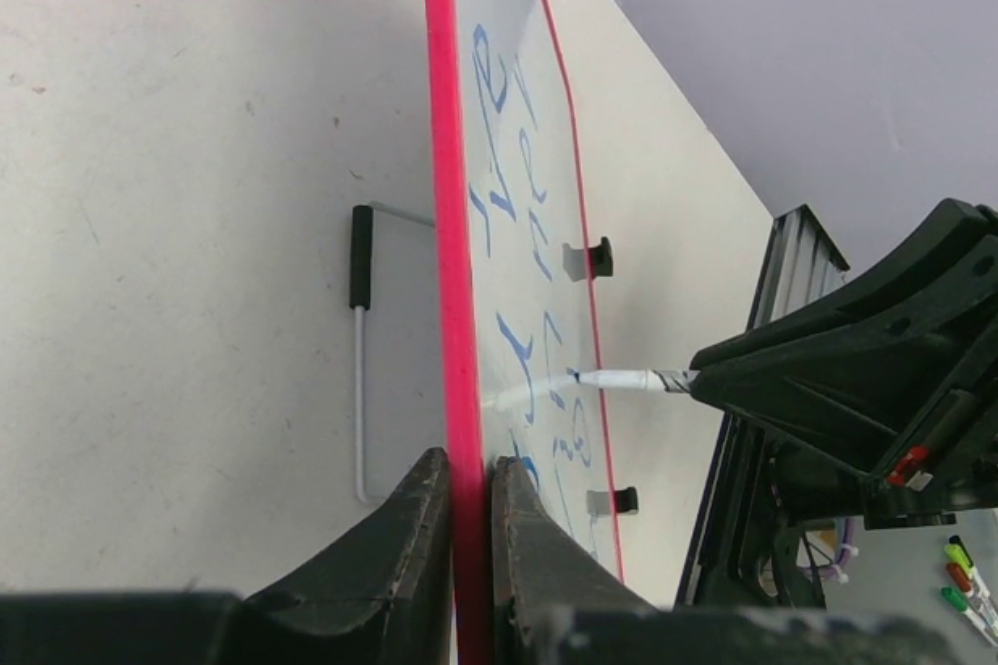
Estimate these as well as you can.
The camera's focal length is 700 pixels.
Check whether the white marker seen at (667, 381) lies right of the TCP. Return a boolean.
true
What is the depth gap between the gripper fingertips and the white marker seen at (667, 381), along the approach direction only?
0.110 m
